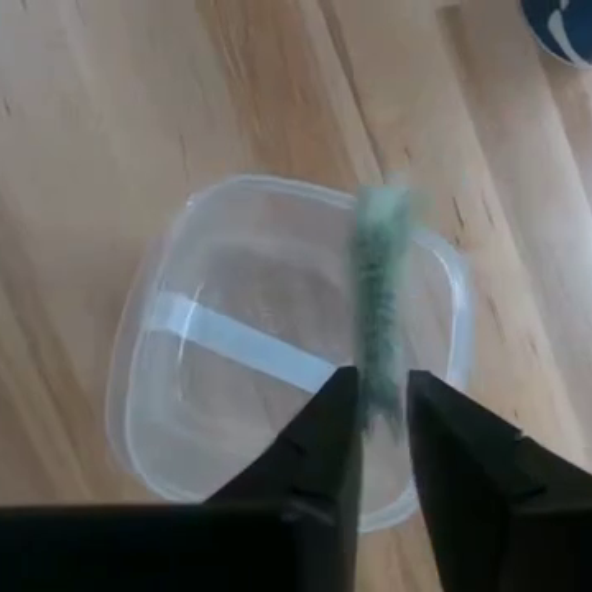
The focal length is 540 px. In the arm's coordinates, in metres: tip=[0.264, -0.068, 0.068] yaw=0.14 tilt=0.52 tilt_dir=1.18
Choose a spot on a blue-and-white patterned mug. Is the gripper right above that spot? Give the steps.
Blue-and-white patterned mug: pixel (591, 32)
Spot straight below the gripper: (305, 370)
Offset right in the picture ≈ 0.105 m
Offset up in the picture ≈ 0.128 m
Picture right, in the arm's axes = (cos(yaw), sin(yaw)) = (cos(0.14), sin(0.14)) = (0.990, 0.140)
Picture up, in the arm's axes = (-sin(yaw), cos(yaw)) = (-0.140, 0.990)
Move = offset right * picture right + offset up * picture up = 0.105 * (0.990, 0.140) + 0.128 * (-0.140, 0.990) = (0.086, 0.141) m
Target = tip + move = (0.264, -0.068) + (0.086, 0.141) = (0.350, 0.073) m
Length of the move = sqrt(0.086^2 + 0.141^2) = 0.165 m
Lined up (within 0.02 m)? 0.165 >= 0.02, so no
